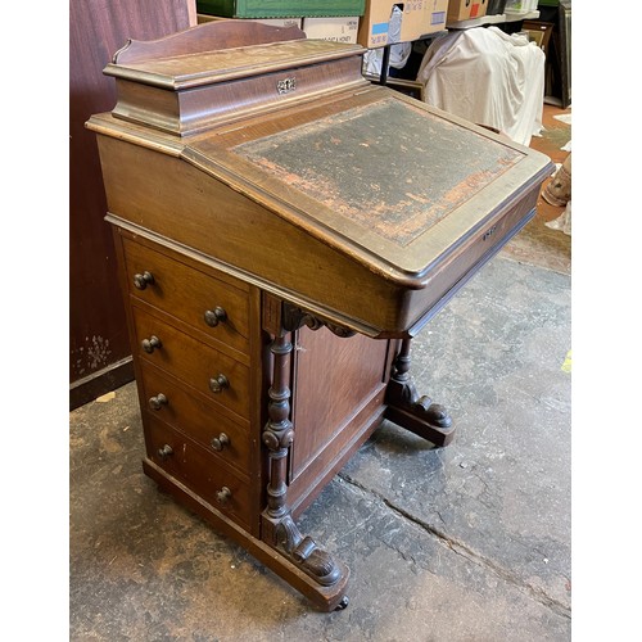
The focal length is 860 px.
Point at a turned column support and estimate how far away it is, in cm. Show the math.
Position in the image: (279, 485)
Edges: (281, 316), (322, 598)
Apparent span = √((322 − 281)² + (598 − 316)²) = 285 px
True span ≈ 50.3 cm
Distance = focal length × true span ÷ apparent span = 860 × 50.3 ÷ 285 = 151.8 cm
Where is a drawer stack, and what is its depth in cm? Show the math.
Position in the image: (193, 375)
Edges: (164, 249), (239, 524)
Apparent span = √((239 − 164)² + (524 − 249)²) = 285 px
True span ≈ 48.7 cm
Distance = focal length × true span ÷ apparent span = 860 × 48.7 ÷ 285 = 147.0 cm
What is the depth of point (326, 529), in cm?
167.7
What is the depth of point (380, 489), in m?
1.770
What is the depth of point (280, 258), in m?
1.220
